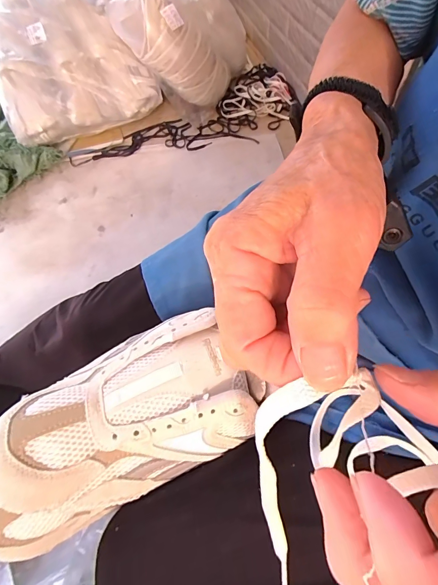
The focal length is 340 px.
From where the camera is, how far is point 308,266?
109 mm

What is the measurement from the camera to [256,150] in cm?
87.5

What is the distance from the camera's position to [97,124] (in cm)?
92.9

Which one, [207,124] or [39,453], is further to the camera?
[207,124]

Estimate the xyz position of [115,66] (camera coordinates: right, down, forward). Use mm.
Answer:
(-296, -650, 884)

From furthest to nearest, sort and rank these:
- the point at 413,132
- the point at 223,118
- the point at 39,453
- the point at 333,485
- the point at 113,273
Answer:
the point at 223,118, the point at 113,273, the point at 39,453, the point at 413,132, the point at 333,485

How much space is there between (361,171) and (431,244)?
0.482 feet

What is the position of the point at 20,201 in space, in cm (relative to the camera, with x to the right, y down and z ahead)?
(-51.9, -25.0, 89.2)

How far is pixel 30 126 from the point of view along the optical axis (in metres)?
0.868

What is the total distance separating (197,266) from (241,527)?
0.685 ft

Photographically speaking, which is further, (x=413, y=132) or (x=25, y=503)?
(x=25, y=503)

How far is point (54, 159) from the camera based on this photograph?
88.9 centimetres

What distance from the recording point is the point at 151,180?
2.851 ft

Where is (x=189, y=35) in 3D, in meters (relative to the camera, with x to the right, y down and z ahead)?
(-0.079, -0.681, 0.789)

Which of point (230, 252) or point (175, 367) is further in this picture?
point (175, 367)

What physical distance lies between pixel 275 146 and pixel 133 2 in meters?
0.533

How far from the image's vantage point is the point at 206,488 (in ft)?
0.915

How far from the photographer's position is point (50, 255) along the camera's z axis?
813 mm

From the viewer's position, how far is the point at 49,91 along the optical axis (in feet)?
2.813

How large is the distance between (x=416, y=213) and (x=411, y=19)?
0.136m

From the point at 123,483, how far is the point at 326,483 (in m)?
0.201

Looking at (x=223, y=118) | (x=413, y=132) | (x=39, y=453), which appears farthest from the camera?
(x=223, y=118)

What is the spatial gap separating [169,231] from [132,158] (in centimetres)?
28.8
